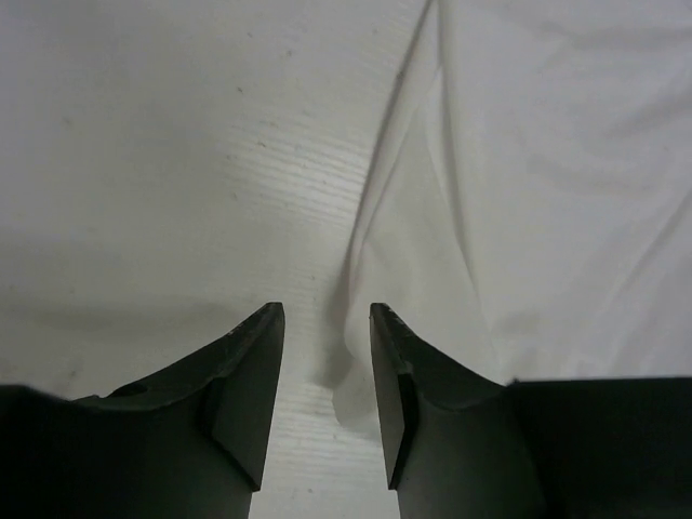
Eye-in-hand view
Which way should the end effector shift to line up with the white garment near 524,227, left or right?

right

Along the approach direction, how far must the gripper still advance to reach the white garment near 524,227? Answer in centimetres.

8.8 centimetres

